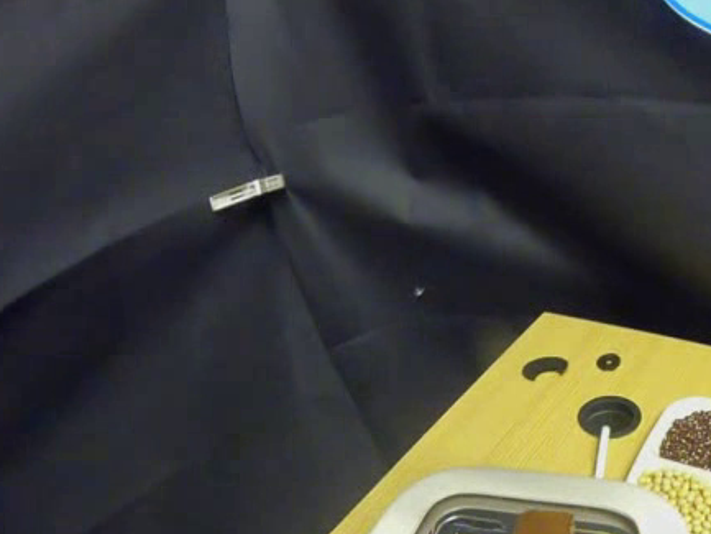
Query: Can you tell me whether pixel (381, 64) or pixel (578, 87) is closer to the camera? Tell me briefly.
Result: Comparing pixel (381, 64) and pixel (578, 87), the smaller distance from the camera belongs to pixel (578, 87).
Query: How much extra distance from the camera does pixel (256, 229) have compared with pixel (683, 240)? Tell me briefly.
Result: From the viewpoint, pixel (256, 229) is farther than pixel (683, 240) by approximately 31.3cm.
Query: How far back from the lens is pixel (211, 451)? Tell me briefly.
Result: The depth of pixel (211, 451) is 71.1cm.
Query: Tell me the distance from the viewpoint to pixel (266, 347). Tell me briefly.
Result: Measured from the camera, pixel (266, 347) is 78.1cm away.
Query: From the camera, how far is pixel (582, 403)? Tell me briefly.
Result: In this image, the depth of pixel (582, 403) is roughly 42.5cm.
